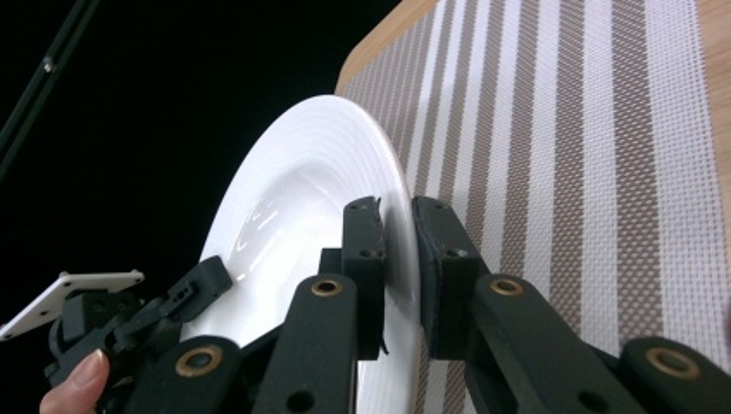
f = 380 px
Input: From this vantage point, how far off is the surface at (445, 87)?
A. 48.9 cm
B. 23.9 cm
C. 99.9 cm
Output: B.
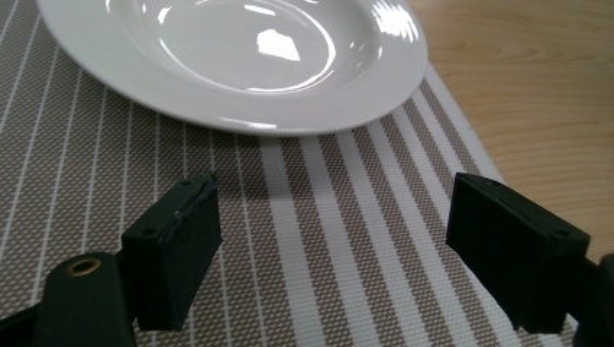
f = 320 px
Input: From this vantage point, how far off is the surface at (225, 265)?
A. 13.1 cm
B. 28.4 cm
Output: A.
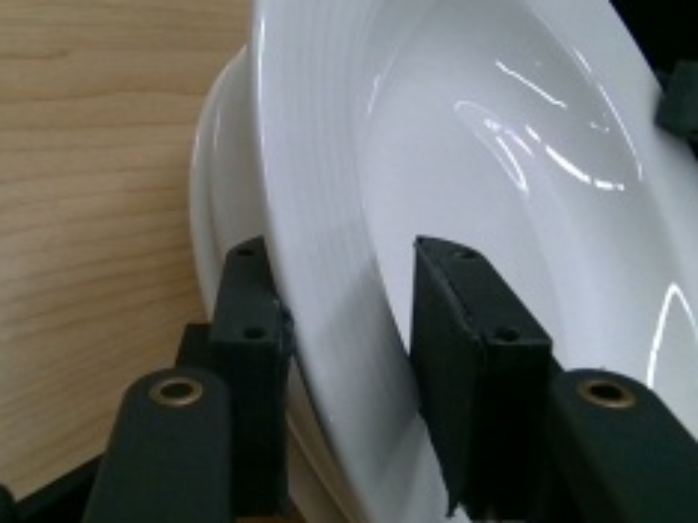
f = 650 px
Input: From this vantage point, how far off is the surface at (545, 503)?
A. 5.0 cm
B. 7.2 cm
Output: B.
